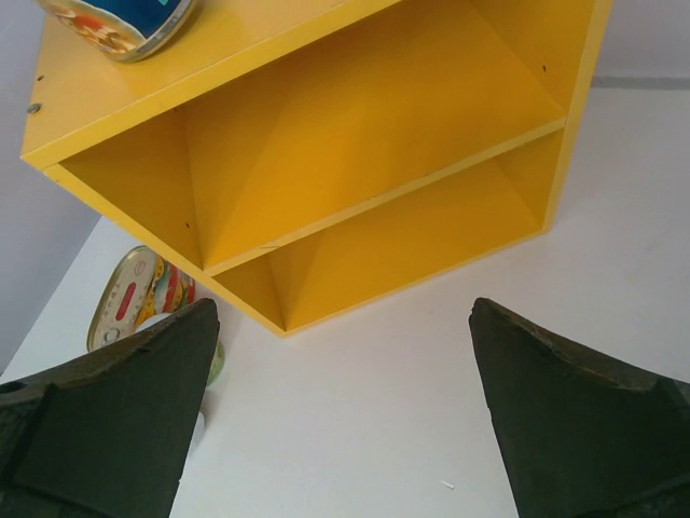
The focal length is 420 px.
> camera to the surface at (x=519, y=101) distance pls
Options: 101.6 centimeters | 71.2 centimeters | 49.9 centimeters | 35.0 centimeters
35.0 centimeters
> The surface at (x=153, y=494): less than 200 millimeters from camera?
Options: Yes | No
Yes
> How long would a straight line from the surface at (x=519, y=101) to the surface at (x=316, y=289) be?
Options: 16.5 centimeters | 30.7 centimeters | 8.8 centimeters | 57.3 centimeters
30.7 centimeters
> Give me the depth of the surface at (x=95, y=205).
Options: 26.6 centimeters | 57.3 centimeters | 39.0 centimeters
26.6 centimeters
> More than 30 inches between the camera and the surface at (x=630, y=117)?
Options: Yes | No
No
